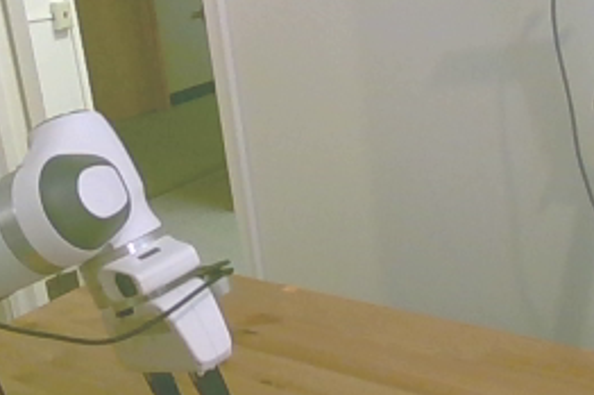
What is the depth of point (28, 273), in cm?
73.8
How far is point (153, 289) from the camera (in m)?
0.76
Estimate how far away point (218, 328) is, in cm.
76.7
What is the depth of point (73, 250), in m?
0.72
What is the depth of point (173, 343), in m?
0.79
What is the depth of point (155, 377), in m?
0.88
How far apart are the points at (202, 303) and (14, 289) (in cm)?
16.0
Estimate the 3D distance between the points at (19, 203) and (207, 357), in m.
0.20
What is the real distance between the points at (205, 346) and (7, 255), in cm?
18.0
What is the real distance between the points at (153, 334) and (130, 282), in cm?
7.3
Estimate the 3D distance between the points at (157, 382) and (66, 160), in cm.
26.7
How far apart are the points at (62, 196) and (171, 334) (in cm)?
16.3
